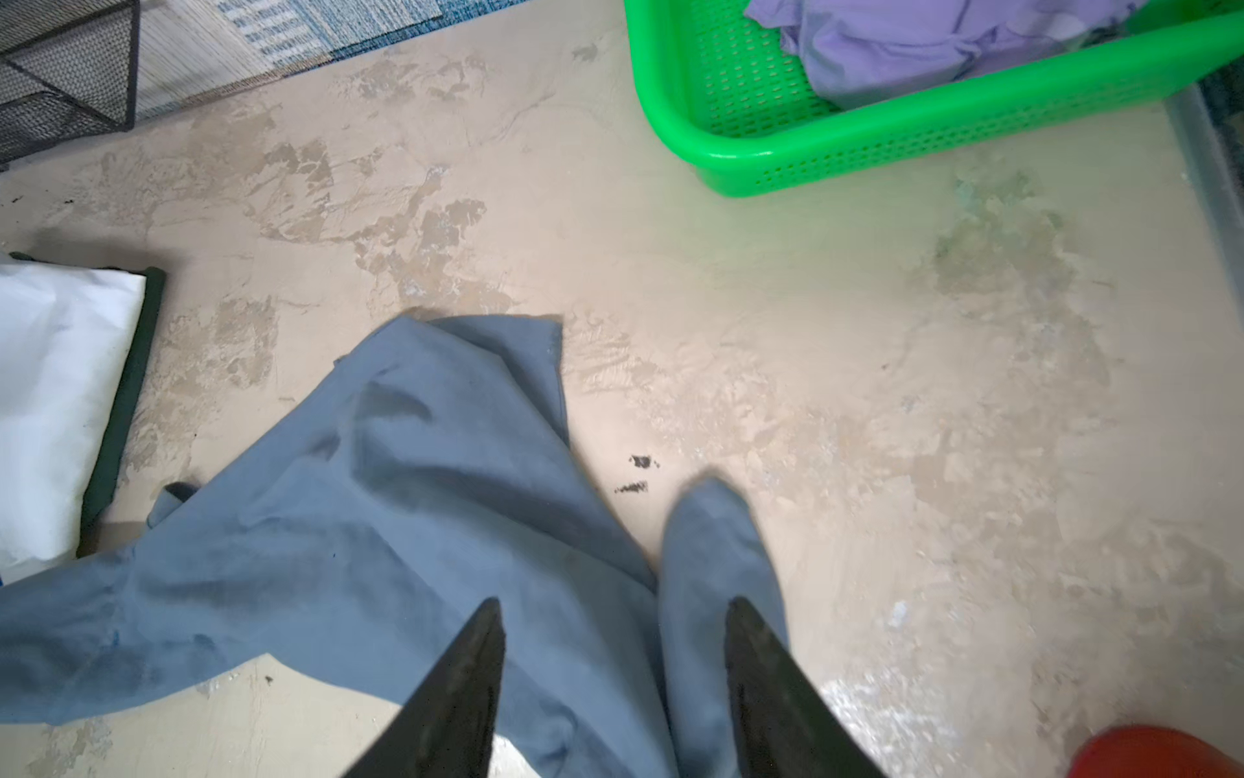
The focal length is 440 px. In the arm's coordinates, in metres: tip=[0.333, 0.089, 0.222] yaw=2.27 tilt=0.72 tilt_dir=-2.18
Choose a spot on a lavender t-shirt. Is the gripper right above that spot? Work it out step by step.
Lavender t-shirt: pixel (943, 41)
Spot straight below the gripper: (677, 540)
Gap right in the image ~ 0.172 m
Gap up in the image ~ 0.272 m
Image right, in the arm's axes = (cos(yaw), sin(yaw)) = (cos(2.27), sin(2.27)) = (-0.644, 0.765)
Image up, in the arm's axes = (-sin(yaw), cos(yaw)) = (-0.765, -0.644)
Move = gap right * image right + gap up * image up = 0.172 * (-0.644, 0.765) + 0.272 * (-0.765, -0.644) = (-0.319, -0.044) m
Target = tip + move = (0.333, 0.089) + (-0.319, -0.044) = (0.014, 0.045) m
Length of the move = sqrt((-0.319)**2 + (-0.044)**2) = 0.322 m
Lined up (within 0.02 m)? 0.322 >= 0.02, so no
